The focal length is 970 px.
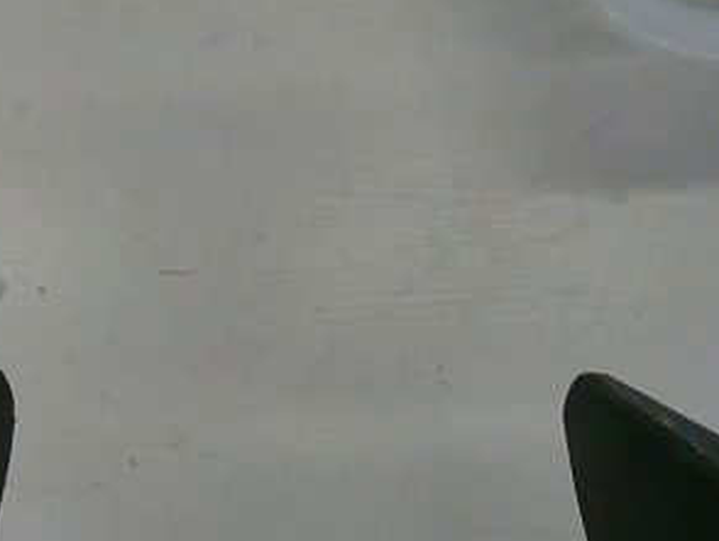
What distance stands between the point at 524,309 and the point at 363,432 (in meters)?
0.067

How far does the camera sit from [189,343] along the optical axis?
328 millimetres

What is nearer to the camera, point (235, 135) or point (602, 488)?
point (602, 488)

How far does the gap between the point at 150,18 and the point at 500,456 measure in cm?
19.4

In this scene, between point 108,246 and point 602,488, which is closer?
point 602,488

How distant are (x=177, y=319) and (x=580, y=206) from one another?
141 millimetres

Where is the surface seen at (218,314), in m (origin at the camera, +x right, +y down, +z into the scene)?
(-0.049, 0.015, 0.328)

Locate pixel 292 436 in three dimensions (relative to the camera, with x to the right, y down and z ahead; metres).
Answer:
(-0.023, 0.056, 0.323)

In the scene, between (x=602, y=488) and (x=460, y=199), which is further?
(x=460, y=199)

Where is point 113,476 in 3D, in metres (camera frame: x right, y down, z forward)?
(-0.085, 0.071, 0.325)

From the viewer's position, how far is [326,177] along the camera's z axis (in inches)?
13.00

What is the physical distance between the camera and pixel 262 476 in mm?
322

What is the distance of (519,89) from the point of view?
0.329 m

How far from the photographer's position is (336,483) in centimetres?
32.0

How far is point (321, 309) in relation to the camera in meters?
0.326

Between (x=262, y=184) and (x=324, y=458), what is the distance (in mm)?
95

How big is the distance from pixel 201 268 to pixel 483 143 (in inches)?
4.12

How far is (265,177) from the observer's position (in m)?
0.332

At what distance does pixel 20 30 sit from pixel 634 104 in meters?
0.217

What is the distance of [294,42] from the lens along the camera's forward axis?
0.335 metres

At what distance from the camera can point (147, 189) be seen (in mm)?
334
